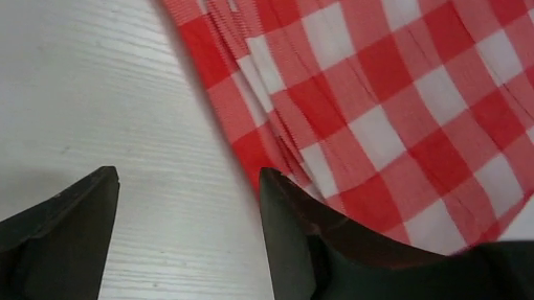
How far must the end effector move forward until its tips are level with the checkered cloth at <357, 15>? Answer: 115 mm
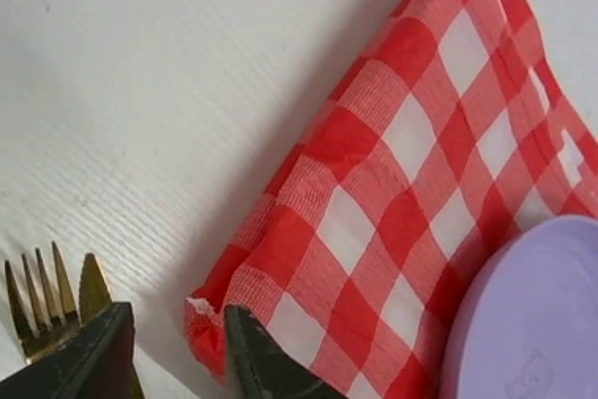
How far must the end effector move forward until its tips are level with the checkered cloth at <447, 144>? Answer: 142 mm
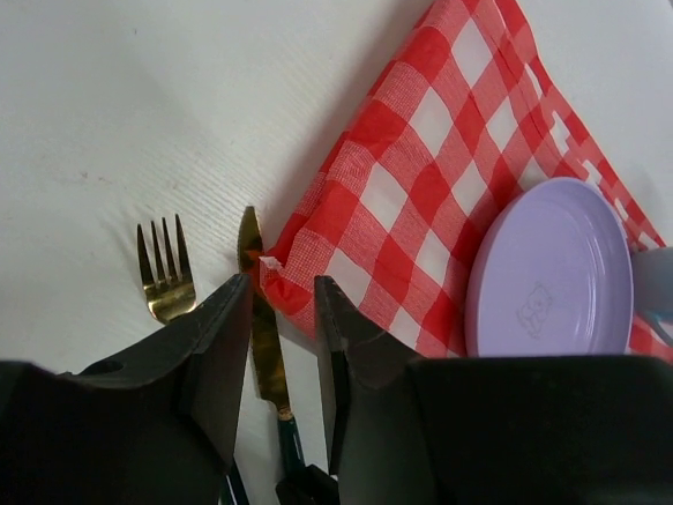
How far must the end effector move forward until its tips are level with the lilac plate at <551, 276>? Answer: 116 mm
